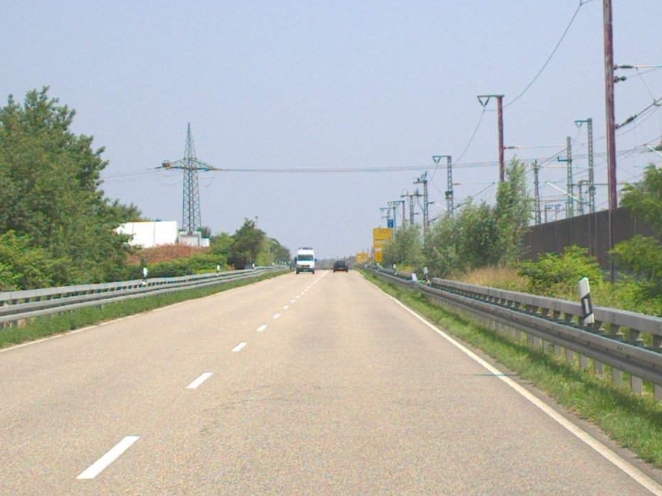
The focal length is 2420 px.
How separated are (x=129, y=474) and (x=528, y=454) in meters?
3.49

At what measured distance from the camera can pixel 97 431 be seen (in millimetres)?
20888

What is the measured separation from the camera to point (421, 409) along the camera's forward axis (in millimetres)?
24074

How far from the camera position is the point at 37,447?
62.7 feet

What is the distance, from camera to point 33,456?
60.2 ft

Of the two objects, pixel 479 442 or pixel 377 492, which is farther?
pixel 479 442

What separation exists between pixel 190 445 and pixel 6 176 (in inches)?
2316

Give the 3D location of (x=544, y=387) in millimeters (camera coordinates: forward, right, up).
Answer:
(27668, 2441, -1593)

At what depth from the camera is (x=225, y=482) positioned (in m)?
16.2

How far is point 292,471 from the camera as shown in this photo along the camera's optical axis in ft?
55.9

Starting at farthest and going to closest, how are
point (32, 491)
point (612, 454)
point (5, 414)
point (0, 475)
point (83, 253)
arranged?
point (83, 253), point (5, 414), point (612, 454), point (0, 475), point (32, 491)

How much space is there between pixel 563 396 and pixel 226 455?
27.8ft

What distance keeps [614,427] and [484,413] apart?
206cm

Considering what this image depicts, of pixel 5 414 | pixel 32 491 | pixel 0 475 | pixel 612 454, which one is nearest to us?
pixel 32 491

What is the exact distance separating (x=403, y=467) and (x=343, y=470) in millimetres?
579

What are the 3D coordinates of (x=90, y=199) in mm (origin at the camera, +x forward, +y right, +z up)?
(78048, -7718, 1544)

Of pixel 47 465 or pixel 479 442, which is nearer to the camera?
pixel 47 465

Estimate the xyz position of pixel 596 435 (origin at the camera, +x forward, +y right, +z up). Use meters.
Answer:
(20.70, 2.28, -1.60)

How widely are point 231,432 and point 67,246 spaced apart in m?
54.4

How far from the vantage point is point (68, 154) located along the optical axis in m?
77.0

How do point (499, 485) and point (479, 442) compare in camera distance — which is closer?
point (499, 485)

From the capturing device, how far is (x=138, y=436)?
1996cm

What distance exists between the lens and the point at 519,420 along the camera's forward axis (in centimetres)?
2240
